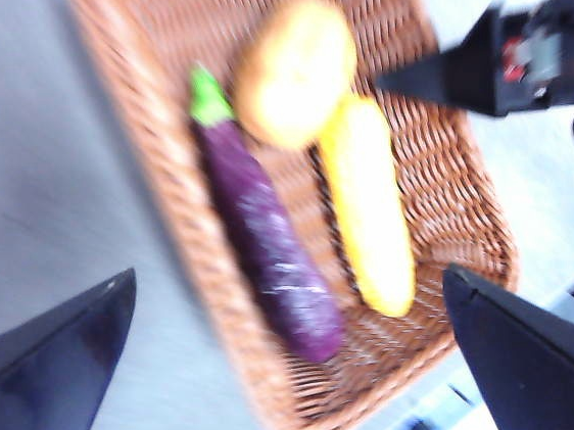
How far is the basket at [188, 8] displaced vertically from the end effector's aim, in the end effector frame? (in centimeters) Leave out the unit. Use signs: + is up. 7.5
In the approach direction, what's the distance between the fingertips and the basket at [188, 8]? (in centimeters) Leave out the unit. 20.7
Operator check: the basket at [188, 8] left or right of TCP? left
